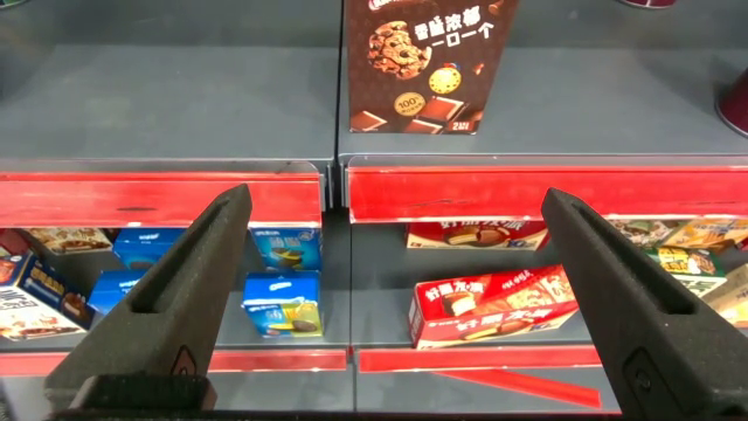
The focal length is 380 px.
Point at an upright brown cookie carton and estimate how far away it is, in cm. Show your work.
Pixel: (420, 66)
Edges: (348, 67), (498, 67)
Size in pixels = 498 - 348 = 150 px
Physical size ~ 9.1 cm
Depth = focal length * physical size / size in pixels = 380 * 9.1 / 150 = 23.1 cm
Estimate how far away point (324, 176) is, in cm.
26.1
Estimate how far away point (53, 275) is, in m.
0.518
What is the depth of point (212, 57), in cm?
33.0
